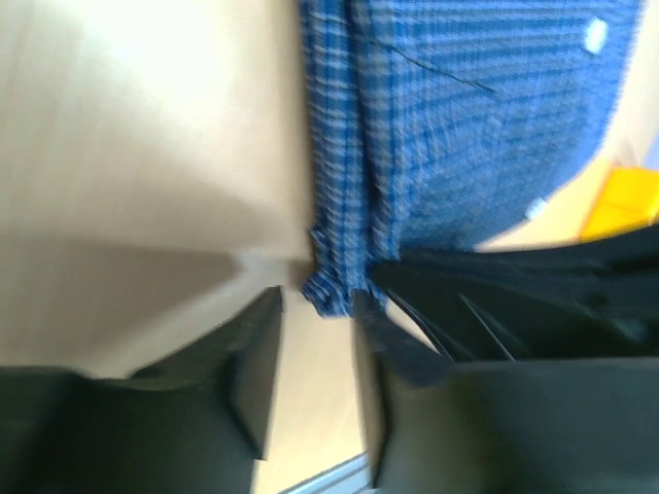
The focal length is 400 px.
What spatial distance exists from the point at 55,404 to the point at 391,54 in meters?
0.125

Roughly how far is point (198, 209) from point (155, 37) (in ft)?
0.159

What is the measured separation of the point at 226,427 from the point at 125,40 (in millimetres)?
90

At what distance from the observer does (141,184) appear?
0.112m

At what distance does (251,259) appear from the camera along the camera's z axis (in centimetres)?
15.0

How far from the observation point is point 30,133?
0.090 metres

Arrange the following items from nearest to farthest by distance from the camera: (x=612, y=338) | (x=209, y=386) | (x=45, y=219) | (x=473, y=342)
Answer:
1. (x=209, y=386)
2. (x=45, y=219)
3. (x=612, y=338)
4. (x=473, y=342)

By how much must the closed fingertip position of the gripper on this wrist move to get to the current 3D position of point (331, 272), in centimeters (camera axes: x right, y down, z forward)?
(0.5, -0.8, 1.4)

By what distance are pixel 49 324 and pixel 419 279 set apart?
0.398 feet

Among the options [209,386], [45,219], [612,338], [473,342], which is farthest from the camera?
[473,342]

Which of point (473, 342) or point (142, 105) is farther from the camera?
point (473, 342)

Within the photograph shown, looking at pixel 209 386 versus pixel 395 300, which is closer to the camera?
pixel 209 386

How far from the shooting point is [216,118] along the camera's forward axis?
0.118 meters

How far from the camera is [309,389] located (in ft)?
0.700

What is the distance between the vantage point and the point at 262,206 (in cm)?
14.3

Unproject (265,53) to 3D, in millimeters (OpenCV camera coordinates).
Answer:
(-20, -60, 120)

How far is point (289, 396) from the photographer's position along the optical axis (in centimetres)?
20.4

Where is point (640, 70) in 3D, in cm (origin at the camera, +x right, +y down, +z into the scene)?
(29.7, -17.6, 38.4)

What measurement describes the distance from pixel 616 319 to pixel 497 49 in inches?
4.41

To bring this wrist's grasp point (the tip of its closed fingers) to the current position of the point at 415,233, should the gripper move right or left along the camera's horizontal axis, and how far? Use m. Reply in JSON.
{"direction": "right", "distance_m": 0.042}

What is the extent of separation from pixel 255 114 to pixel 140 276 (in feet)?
0.201

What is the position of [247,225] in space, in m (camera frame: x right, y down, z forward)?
(-0.030, -0.010, 0.142)

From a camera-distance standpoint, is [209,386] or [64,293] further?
[64,293]

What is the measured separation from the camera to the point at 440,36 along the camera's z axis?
0.448 feet

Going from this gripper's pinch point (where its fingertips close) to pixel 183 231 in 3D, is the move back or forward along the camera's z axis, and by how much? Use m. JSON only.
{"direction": "back", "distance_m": 0.023}

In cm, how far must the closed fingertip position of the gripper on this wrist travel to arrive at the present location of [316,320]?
4.6

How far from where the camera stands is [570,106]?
0.217m
